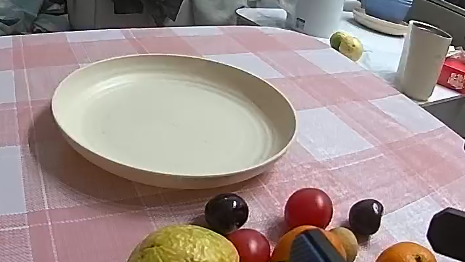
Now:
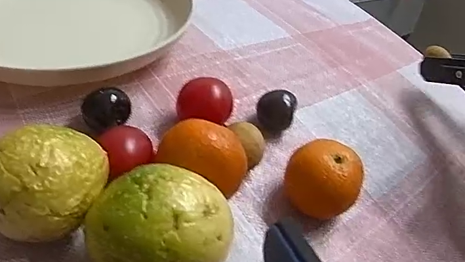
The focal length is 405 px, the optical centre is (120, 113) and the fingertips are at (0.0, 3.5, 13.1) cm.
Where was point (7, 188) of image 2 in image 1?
out of view
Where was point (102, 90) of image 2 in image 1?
[224, 196]
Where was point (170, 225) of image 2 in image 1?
out of view
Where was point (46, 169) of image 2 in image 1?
out of view
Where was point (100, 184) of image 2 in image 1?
out of view
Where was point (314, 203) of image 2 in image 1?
out of view
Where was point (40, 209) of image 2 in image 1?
out of view
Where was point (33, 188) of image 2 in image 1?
out of view
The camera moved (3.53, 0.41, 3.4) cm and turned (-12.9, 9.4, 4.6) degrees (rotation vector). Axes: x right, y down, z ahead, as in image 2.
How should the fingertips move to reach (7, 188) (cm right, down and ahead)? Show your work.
In image 1: out of view, so can't triangulate
Depth ≈ 14.1 cm
Right of the camera ≈ -4.1 cm
Down from the camera ≈ 2.7 cm
From the fingertips = (right, down, depth) - fingertips = (-4.1, 2.7, 14.1) - (0.0, 3.5, 13.1) = (-4.1, -0.8, 1.0) cm
Would closing now pinch that exact spot? maybe
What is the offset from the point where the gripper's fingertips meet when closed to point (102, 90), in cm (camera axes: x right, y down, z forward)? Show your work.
In image 1: (224, 196)
Lens distortion: too large to triangulate
Depth ≈ 21.7 cm
Right of the camera = (x - centre x) × depth / focal length = (102 - 120) × 21.7 / 405 = -1.0 cm
Down from the camera = (y - centre y) × depth / focal length = (90 - 113) × 21.7 / 405 = -1.2 cm
From the fingertips = (right, down, depth) - fingertips = (-1.0, -1.2, 21.7) - (0.0, 3.5, 13.1) = (-1.0, -4.7, 8.6) cm
Would closing now pinch that exact spot? no
